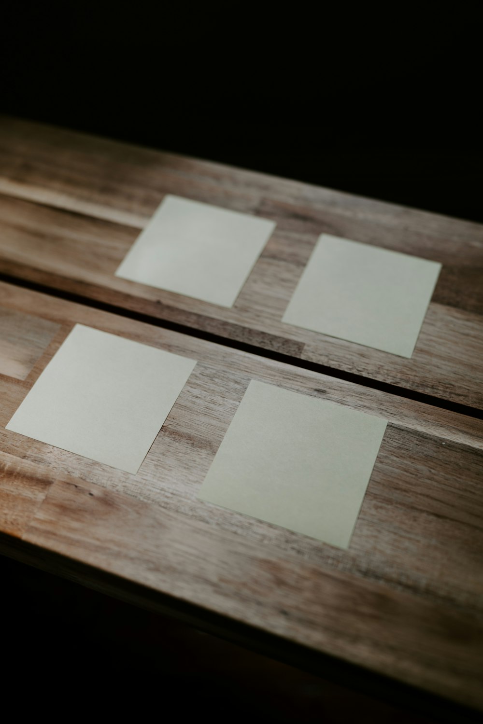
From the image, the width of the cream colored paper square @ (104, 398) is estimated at 8.0 cm.
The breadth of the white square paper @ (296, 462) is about 7.6 cm.
